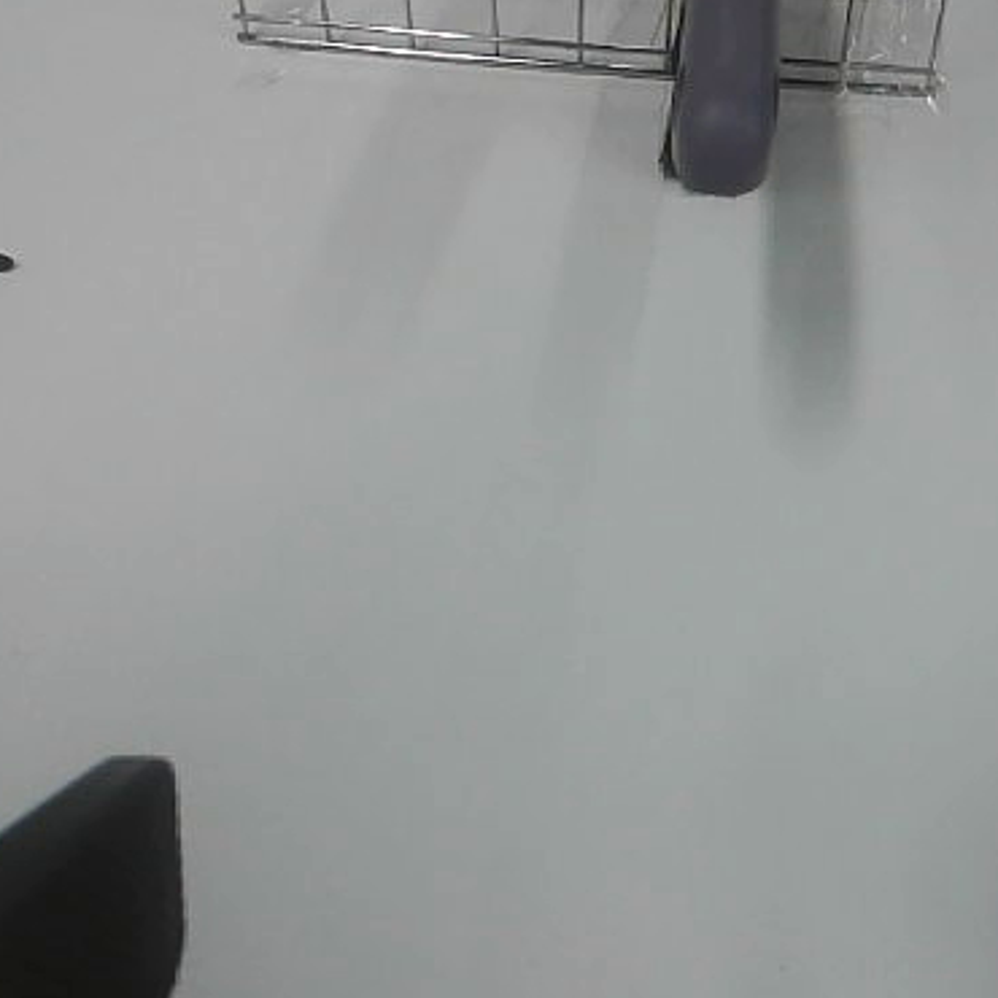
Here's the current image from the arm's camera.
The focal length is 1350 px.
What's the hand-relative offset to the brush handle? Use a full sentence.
The arm brings its fingertips to the brush handle by translating the gripper 39 mm right, 60 mm up and 291 mm forward.
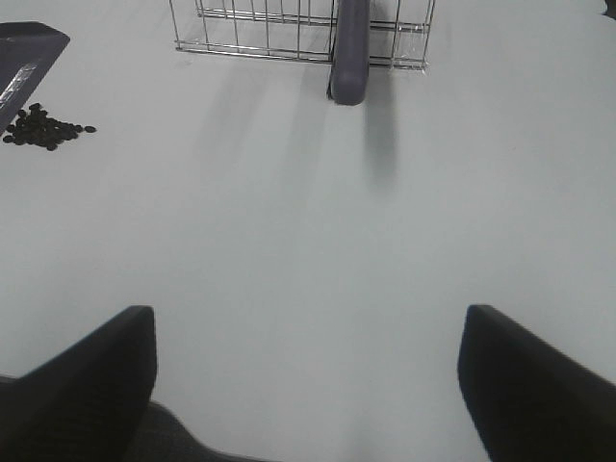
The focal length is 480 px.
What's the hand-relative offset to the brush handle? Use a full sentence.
The arm brings its fingertips to the brush handle by translating the gripper 37 mm right, 58 mm up and 289 mm forward.
